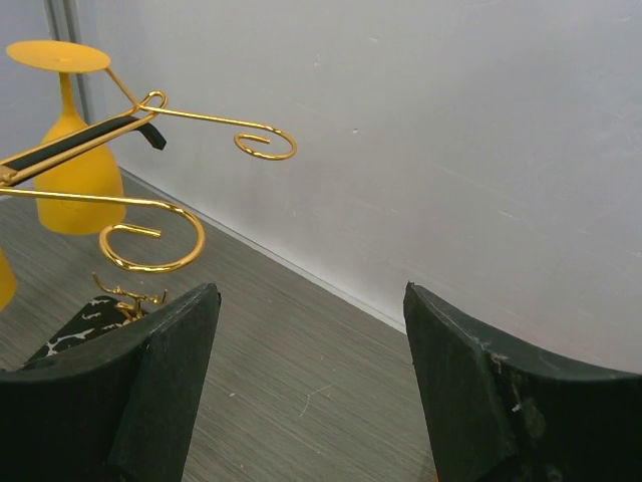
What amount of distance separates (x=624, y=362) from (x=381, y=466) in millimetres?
306

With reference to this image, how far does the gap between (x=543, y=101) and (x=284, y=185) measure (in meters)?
0.330

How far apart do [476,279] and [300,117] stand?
0.301 meters

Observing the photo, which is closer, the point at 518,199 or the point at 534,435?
the point at 534,435

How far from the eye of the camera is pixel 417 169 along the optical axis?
0.459 metres

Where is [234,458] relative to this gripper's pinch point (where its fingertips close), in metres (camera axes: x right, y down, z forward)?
(-0.079, 0.195, 0.242)

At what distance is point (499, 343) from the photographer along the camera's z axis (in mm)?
87

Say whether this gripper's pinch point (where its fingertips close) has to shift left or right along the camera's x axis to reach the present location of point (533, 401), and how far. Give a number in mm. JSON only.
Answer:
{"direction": "right", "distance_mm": 37}

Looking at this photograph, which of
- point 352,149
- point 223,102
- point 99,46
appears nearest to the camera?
point 352,149

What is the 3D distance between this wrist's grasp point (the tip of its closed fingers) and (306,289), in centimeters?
43.4

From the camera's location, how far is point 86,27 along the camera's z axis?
0.595 metres

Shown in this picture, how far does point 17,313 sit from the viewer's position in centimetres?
45.7

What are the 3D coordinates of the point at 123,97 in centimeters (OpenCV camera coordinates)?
(-31.2, -24.0, 63.5)

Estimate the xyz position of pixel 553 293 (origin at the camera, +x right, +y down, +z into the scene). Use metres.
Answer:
(0.276, 0.056, 0.453)

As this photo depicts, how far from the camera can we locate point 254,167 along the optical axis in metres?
0.576

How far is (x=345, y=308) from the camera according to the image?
1.867ft

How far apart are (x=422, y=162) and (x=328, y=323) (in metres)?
0.246

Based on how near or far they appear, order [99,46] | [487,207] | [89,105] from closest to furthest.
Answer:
[487,207] → [99,46] → [89,105]

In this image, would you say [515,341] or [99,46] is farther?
[99,46]

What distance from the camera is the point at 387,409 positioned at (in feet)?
1.530

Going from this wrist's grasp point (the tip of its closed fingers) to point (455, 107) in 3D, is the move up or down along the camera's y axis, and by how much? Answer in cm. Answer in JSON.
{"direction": "up", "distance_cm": 16.0}

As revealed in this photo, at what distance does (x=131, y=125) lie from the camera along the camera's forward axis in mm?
300

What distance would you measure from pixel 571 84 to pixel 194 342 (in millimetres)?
392

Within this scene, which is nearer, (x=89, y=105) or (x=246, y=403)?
(x=246, y=403)

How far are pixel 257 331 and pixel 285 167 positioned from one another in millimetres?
226

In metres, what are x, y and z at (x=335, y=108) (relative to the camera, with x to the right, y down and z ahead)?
(0.024, -0.163, 0.470)

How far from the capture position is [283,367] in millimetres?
479
